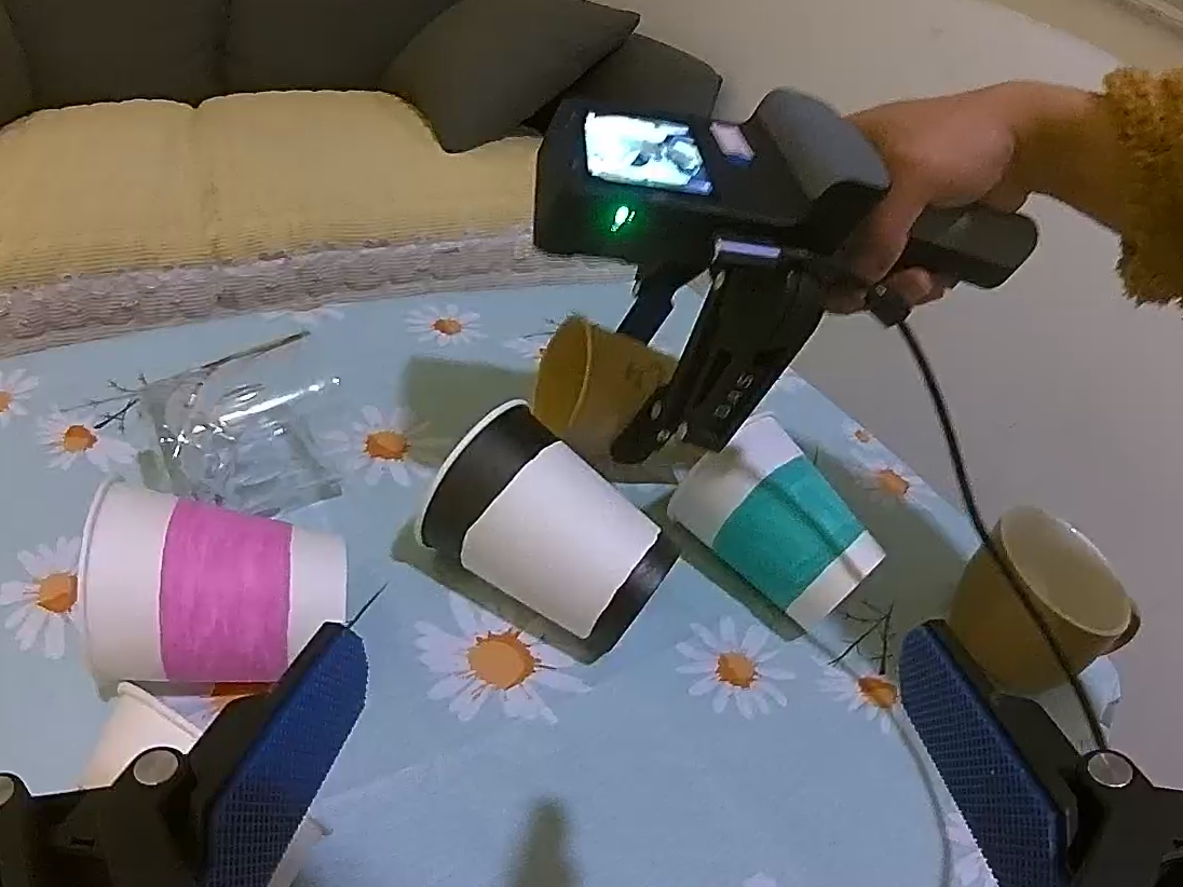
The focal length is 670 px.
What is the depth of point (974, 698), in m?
0.09
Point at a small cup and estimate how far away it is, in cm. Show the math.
Position in the image: (756, 503)
Opposite edges: (731, 567), (826, 480)
Size in pixels = sqrt((826 - 731)^2 + (567 - 480)^2) = 129 px
Real size ≈ 6.1 cm
Distance = focal length * real size / size in pixels = 670 * 6.1 / 129 = 31.7 cm
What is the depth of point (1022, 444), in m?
0.67
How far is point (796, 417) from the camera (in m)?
0.48
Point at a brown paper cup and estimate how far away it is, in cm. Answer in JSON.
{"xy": [600, 377], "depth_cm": 30.8}
